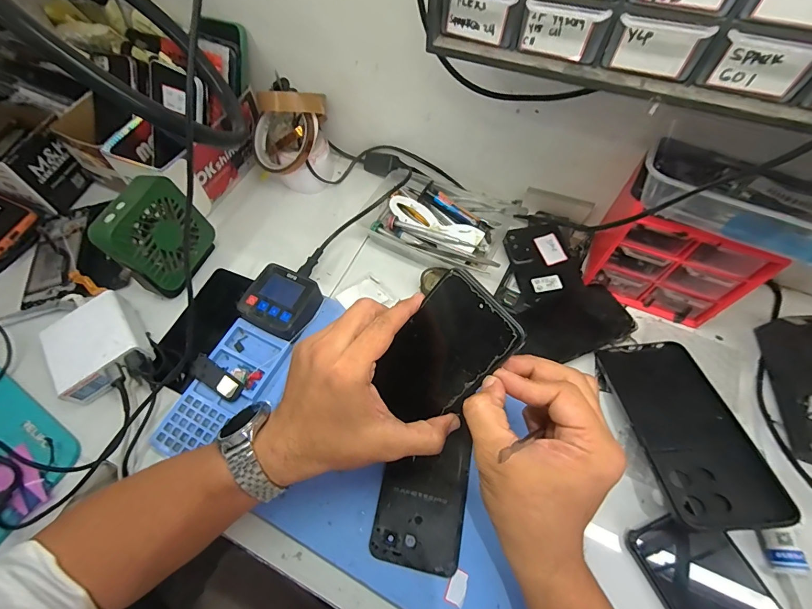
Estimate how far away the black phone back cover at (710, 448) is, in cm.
34.4
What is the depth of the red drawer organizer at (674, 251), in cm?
39.6
